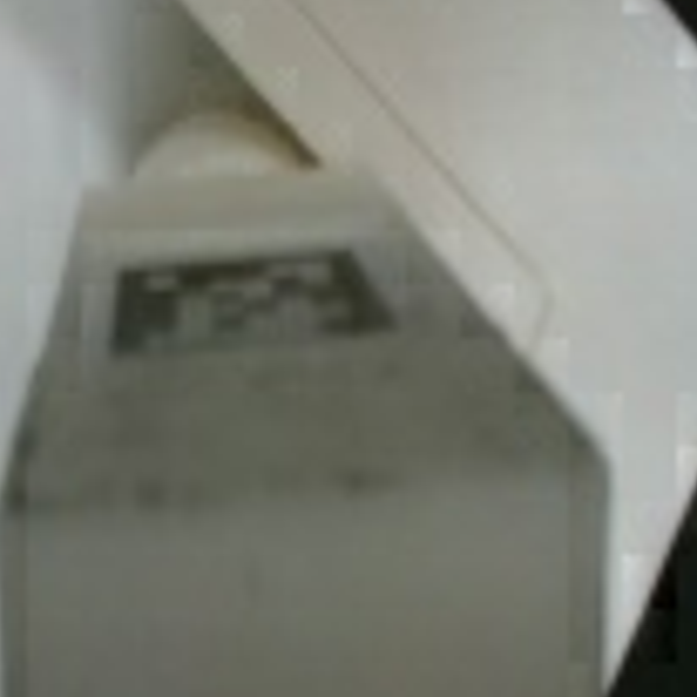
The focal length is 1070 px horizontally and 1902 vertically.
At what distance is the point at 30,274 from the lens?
5.59 inches

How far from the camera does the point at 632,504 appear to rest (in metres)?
0.126

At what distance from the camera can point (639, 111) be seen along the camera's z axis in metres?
0.121

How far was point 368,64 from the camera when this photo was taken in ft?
0.383

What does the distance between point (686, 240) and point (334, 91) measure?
39 mm

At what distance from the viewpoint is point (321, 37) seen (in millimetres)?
116

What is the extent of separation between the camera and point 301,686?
0.058 m

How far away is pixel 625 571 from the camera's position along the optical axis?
12.6 centimetres

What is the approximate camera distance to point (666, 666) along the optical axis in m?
0.160

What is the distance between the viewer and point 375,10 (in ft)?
0.381

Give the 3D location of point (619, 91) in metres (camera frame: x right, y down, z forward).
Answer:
(0.029, -0.015, 0.120)

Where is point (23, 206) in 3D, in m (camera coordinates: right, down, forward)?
(-0.044, -0.011, 0.141)

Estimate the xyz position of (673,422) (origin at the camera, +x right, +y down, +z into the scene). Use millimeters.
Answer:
(36, 5, 125)
